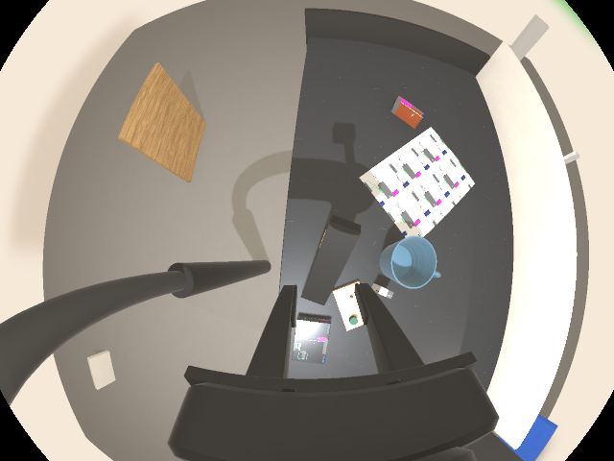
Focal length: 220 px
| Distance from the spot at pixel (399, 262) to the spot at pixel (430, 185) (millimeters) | 218 mm |
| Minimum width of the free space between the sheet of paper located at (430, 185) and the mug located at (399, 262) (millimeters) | 14 mm |
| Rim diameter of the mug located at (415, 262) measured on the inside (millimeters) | 94 mm |
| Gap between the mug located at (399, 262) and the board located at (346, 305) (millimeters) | 58 mm |
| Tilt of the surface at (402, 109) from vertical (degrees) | 0 deg |
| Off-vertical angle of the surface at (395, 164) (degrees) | 90 deg |
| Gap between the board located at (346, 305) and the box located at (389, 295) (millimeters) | 21 mm |
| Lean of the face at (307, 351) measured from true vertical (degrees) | 90 deg |
